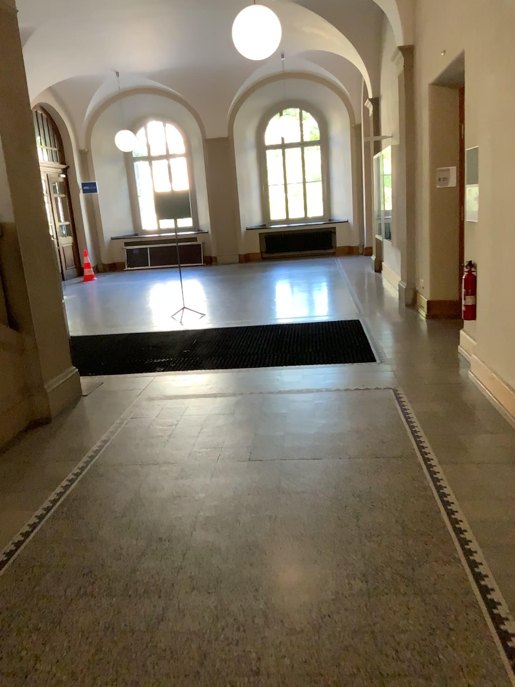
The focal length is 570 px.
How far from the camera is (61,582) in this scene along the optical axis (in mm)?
2441

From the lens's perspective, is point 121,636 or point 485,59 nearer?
point 121,636

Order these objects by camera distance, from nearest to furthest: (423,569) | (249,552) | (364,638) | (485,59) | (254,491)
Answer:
1. (364,638)
2. (423,569)
3. (249,552)
4. (254,491)
5. (485,59)

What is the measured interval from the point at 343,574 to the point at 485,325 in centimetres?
254

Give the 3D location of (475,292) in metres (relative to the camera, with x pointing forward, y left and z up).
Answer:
(4.46, -1.71, 0.34)

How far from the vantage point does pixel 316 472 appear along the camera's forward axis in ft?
10.7

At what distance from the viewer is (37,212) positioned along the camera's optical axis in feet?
14.1

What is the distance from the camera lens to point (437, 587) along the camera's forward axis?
7.34 feet

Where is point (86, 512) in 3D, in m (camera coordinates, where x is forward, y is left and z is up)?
(2.99, 0.89, -0.93)

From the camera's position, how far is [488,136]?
3.92m

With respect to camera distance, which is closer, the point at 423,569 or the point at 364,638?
the point at 364,638

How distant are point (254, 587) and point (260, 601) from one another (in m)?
0.08

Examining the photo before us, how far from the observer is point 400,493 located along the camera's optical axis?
2955 mm

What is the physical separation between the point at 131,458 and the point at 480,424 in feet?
7.49

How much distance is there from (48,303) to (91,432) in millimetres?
1163

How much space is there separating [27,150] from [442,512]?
3725 millimetres

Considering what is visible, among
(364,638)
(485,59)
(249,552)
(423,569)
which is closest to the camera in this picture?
(364,638)

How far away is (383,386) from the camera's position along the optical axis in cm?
462

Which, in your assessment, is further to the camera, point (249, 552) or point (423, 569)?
point (249, 552)

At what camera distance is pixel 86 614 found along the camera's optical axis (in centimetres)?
224

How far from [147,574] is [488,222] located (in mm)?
3248

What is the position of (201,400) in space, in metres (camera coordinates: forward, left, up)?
(4.60, 0.44, -0.51)

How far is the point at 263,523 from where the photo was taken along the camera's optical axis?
9.15ft
